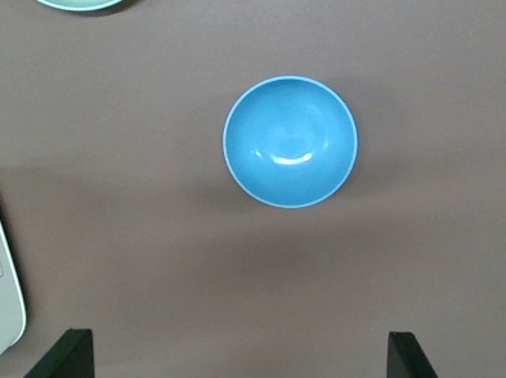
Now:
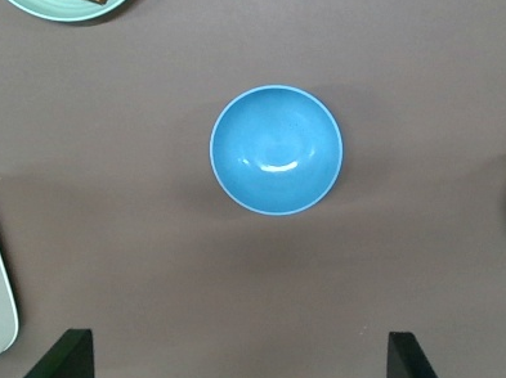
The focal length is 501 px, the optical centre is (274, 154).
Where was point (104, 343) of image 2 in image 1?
[112, 339]
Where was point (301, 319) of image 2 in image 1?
[313, 315]
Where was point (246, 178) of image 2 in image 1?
[259, 170]
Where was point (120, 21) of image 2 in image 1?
[132, 11]
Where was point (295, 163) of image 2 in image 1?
[309, 156]
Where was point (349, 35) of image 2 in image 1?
[363, 26]
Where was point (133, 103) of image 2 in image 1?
[144, 94]
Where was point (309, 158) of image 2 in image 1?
[323, 151]
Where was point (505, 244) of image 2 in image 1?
out of view
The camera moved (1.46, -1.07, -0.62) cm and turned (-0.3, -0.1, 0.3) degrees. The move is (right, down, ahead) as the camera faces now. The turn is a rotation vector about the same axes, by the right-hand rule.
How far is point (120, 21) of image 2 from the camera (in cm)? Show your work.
Match in image 1: (132, 11)
Lens distortion: small
Corrected for the turn = (132, 11) rotated by (0.3, 0.1, -0.3) degrees = (132, 9)
Shift in x = 132 - 120 = 12 px
Pixels from centre = 132 - 274 = -142 px
Depth = (focal length * move right - pixels from centre * move ahead) / shift = (501 * 1.46 - (-142) * (-0.62)) / 12 = (731.46 - 88.04) / 12 = 643.42 / 12 = 53.6 cm
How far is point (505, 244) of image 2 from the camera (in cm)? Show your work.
Match in image 1: out of view, so can't triangulate
Depth by eye ≈ 57.4 cm
